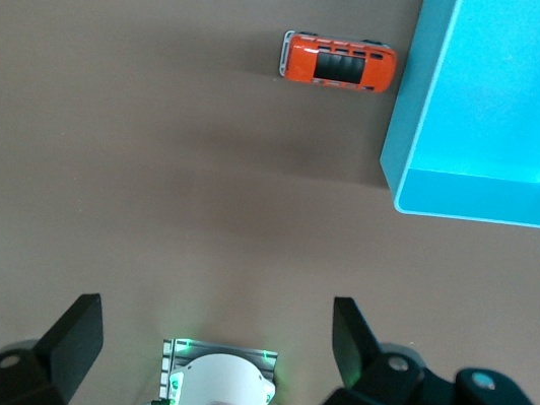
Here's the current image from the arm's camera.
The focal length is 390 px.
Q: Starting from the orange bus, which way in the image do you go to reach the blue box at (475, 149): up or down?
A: down
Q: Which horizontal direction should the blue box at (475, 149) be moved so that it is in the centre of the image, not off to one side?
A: left
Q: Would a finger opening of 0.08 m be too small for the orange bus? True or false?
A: False
